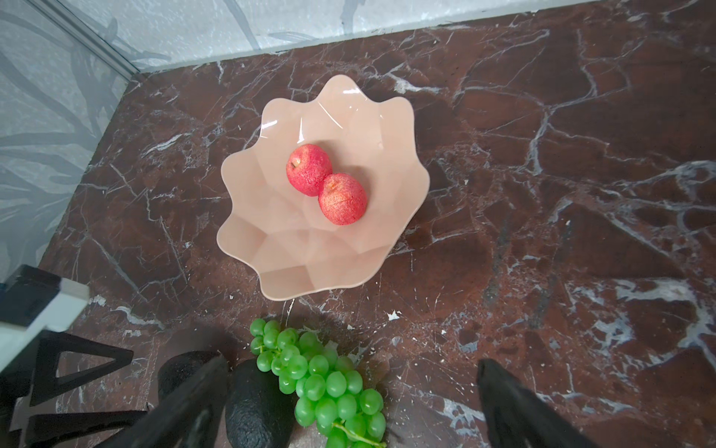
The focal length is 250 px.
The spot at pixel (248, 70) has a depth from the camera of 0.483 m.
By my estimate, the spot at pixel (351, 27) is 0.446 m from the camera.
The camera's distance to the spot at pixel (476, 343) comes out to 0.245 m.
In this image, the depth of the spot at pixel (452, 374) is roughly 0.243 m.
Relative to the camera, the spot at pixel (603, 39) sits at a depth of 0.298 m.
From where the picture was taken, the spot at pixel (647, 27) is about 0.288 m away.
The spot at pixel (441, 134) has a depth from the camera of 0.323 m.
